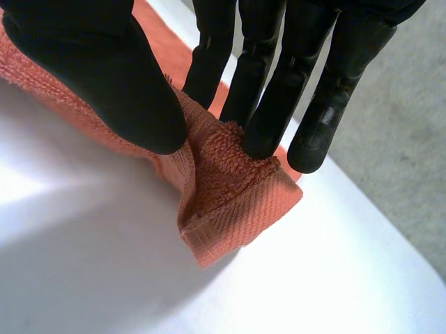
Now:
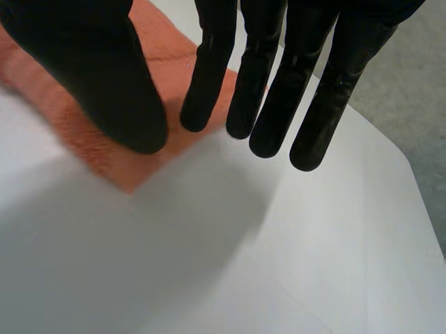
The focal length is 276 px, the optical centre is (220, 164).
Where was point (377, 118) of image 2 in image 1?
[415, 237]
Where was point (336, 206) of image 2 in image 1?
out of view
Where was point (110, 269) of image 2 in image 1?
out of view
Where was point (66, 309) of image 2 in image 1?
out of view
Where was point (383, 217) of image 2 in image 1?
out of view
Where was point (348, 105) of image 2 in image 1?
[385, 219]
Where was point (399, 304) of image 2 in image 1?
out of view
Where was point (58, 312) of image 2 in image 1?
out of view
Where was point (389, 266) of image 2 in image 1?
out of view
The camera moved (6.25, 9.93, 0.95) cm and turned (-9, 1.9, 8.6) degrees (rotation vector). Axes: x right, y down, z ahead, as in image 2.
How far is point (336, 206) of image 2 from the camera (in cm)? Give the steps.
Same point in image 1: out of view, so can't triangulate
Depth by eye ~ 25.9 cm
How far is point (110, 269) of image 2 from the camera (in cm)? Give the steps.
Same point in image 1: out of view, so can't triangulate
Depth by eye ~ 12.9 cm
